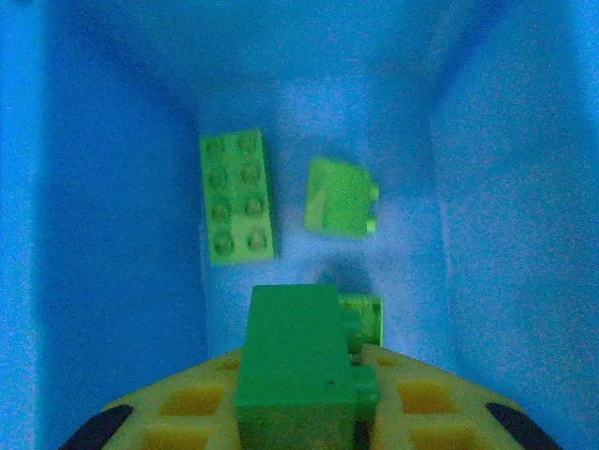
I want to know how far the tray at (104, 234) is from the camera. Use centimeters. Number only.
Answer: 12.0
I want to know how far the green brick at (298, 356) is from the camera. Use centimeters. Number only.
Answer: 6.7
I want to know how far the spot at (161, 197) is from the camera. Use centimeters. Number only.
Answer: 16.0
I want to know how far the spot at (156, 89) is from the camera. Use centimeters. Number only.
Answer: 16.2
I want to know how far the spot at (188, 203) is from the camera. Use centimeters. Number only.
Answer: 18.5
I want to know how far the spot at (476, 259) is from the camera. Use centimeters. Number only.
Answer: 14.7
